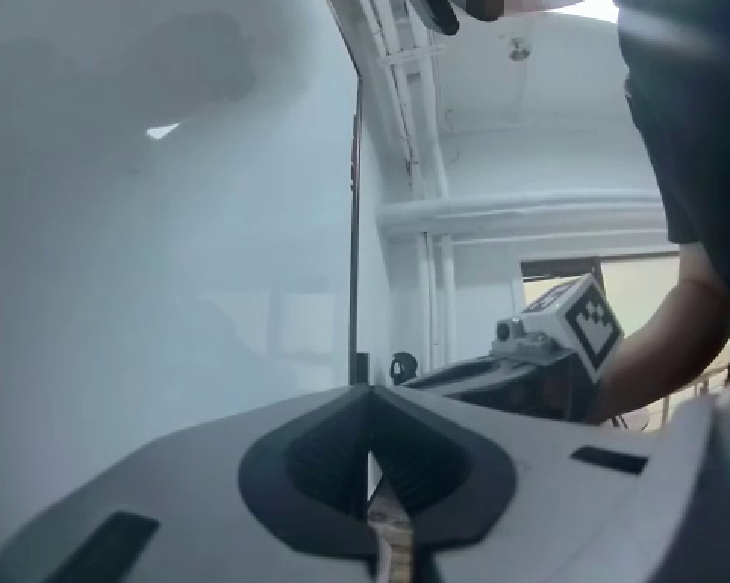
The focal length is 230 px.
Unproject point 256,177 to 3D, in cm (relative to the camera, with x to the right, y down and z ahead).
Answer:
(-8.0, -8.2, 14.6)

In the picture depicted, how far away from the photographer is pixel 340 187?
11.18 inches

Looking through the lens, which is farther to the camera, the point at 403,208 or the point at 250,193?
the point at 403,208

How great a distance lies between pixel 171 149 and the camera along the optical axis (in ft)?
0.272

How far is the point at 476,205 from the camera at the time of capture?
144.1cm

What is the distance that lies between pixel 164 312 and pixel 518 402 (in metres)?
0.214

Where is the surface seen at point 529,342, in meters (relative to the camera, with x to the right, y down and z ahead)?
(0.135, 0.045, 0.163)

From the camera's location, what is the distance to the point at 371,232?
5.255 ft

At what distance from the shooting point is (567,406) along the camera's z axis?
4.85 inches

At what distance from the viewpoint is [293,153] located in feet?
0.611

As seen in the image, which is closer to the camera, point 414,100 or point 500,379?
point 500,379

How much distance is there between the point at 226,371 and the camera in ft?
0.403

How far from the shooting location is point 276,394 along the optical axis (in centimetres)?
16.3

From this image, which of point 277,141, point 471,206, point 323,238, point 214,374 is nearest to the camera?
point 214,374

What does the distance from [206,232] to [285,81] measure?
0.176 meters

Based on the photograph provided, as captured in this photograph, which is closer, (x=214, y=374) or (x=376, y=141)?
(x=214, y=374)

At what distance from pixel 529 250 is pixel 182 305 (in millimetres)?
2338

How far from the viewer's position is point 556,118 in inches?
64.65

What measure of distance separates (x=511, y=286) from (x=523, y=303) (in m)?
0.178

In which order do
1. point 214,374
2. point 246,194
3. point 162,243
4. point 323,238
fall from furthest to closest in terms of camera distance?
point 323,238 > point 246,194 > point 214,374 > point 162,243

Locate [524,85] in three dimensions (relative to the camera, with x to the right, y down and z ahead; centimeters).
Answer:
(157.2, -199.9, 143.7)

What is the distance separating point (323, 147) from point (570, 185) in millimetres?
2477

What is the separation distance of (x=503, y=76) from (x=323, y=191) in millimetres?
2619
